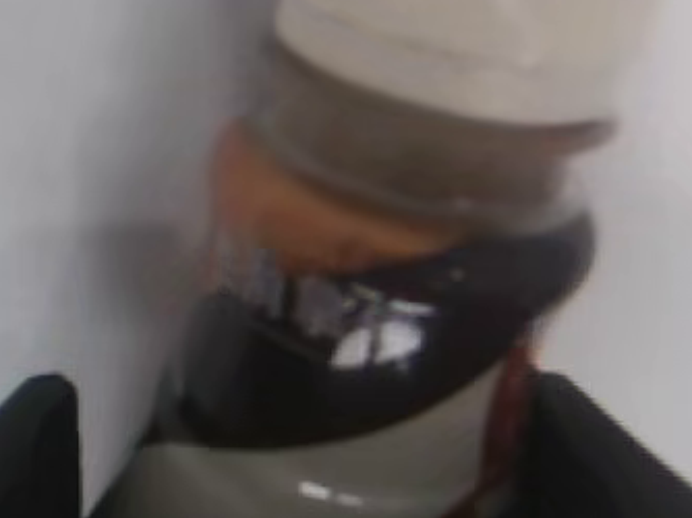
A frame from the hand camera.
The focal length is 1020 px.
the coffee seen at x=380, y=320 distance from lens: 9 centimetres
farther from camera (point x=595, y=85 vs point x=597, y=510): point x=595, y=85
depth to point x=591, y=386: 16 centimetres
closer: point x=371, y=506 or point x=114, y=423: point x=371, y=506
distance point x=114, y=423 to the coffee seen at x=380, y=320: 7 centimetres
